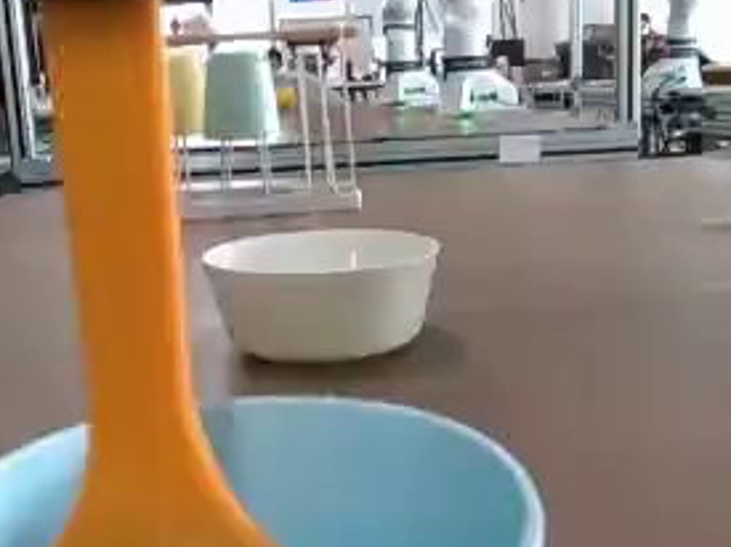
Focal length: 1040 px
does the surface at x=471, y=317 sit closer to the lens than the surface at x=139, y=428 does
No
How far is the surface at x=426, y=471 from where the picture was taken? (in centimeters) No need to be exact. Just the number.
14
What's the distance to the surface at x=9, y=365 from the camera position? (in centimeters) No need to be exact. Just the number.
51
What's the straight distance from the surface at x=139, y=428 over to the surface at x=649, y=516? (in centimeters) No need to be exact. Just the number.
24
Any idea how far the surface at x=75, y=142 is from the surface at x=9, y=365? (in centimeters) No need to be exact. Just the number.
43
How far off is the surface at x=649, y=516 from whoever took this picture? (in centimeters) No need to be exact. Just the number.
31
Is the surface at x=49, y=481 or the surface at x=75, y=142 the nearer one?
surface at x=75, y=142
